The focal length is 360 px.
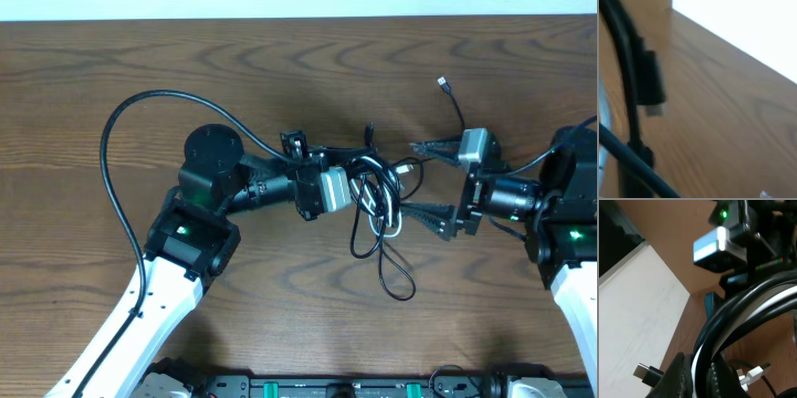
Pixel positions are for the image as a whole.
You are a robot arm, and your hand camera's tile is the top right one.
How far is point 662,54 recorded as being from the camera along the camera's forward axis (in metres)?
0.817

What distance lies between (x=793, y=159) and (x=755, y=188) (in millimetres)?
85

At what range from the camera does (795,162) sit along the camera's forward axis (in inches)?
21.19

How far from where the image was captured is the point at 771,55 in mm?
774

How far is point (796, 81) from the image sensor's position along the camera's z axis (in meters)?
0.732

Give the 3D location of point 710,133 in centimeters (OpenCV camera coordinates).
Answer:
(1.8, 5.4, 58.2)

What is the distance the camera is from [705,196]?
467 millimetres

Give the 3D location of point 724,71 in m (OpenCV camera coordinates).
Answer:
(0.047, -0.053, 0.756)

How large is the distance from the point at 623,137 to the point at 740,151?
0.175m

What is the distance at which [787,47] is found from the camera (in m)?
0.733

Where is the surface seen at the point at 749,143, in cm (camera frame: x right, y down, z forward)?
(7.3, 6.8, 56.6)

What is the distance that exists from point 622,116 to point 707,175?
0.189m

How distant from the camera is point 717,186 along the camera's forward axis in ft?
1.585

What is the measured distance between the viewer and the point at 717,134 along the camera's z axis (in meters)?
0.581

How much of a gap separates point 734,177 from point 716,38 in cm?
46.4

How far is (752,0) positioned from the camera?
788mm

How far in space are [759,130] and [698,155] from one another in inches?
4.52
